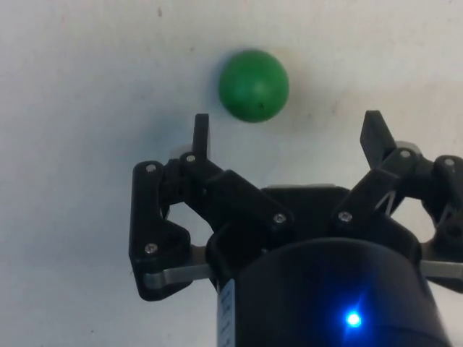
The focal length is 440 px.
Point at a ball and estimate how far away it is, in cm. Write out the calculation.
Position in the image: (254, 84)
Endpoints: (253, 50), (253, 122)
Apparent size = 122 − 50 = 72 px
True size ≈ 4.5 cm
Distance from the camera = focal length × true size ÷ apparent size = 440 × 4.5 ÷ 72 = 27.5 cm
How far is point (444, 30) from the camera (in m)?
0.277
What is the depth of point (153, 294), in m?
0.148
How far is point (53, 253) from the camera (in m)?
0.406
